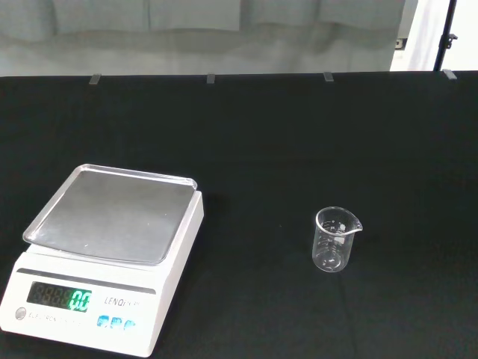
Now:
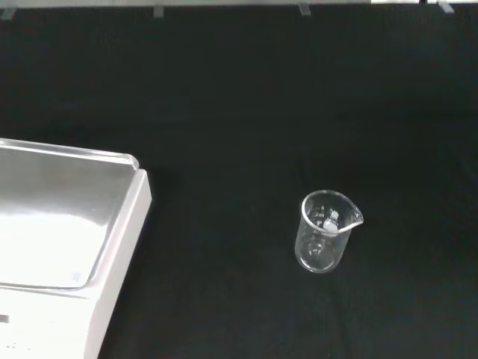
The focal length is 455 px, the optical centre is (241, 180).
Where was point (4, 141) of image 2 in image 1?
[99, 167]
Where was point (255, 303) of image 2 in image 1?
[280, 290]
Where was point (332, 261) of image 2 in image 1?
[341, 263]
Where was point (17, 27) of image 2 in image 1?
[102, 90]
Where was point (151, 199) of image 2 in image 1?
[203, 215]
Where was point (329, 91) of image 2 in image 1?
[346, 140]
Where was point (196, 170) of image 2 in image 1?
[238, 196]
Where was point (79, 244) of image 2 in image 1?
[155, 237]
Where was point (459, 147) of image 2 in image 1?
[451, 185]
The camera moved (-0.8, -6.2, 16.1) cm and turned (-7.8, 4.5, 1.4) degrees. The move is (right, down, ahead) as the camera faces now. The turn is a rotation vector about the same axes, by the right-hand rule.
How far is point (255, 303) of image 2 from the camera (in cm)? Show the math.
Same point in image 1: (280, 290)
Lens distortion: small
Without the rotation = (280, 290) rotated by (7.8, -4.5, -1.4) degrees = (245, 225)
Parallax in y = 225 − 303 = -78 px
Pixels from centre = 225 − 180 = 45 px
Depth = (focal length × move down − pixels from centre × move ahead) / parallax = (455 × (-6.2) − 45 × 16.1) / (-78) = (-2821 − 724.5) / (-78) = -3545.5 / (-78) = 45.5 cm
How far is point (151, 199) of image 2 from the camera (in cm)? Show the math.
Same point in image 1: (203, 215)
Lens distortion: small
Without the rotation = (203, 215) rotated by (7.8, -4.5, -1.4) degrees = (167, 154)
Parallax in y = 154 − 199 = -45 px
Pixels from centre = 154 − 180 = -26 px
Depth = (focal length × move down − pixels from centre × move ahead) / parallax = (455 × (-6.2) − (-26) × 16.1) / (-45) = (-2821 − (-418.6)) / (-45) = -2402.4 / (-45) = 53.4 cm
